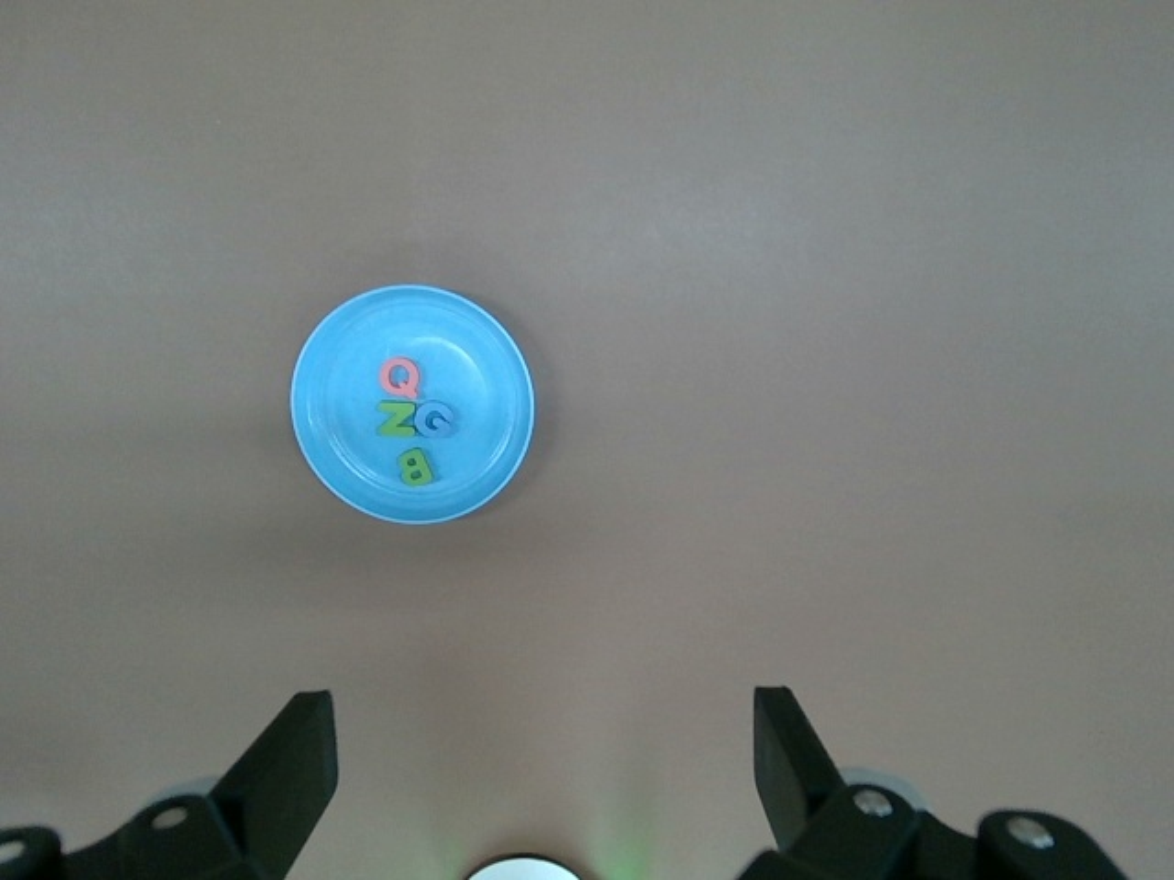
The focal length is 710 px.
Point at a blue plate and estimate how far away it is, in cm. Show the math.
Pixel: (413, 389)
Edge pixels: (292, 405), (532, 405)
Size in the image = 532 − 292 = 240 px
Actual size ≈ 19.6 cm
Depth = focal length × actual size ÷ size in the image = 710 × 19.6 ÷ 240 = 58.0 cm
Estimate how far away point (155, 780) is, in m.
0.661
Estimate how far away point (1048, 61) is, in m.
0.569
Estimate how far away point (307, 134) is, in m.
0.562
